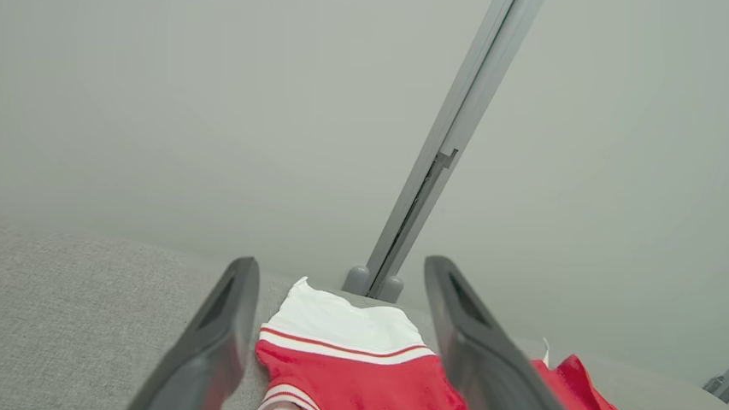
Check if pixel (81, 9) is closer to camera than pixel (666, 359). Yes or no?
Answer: Yes
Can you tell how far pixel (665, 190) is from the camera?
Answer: Close to 816 mm.
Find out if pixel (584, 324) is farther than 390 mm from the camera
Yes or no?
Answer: Yes
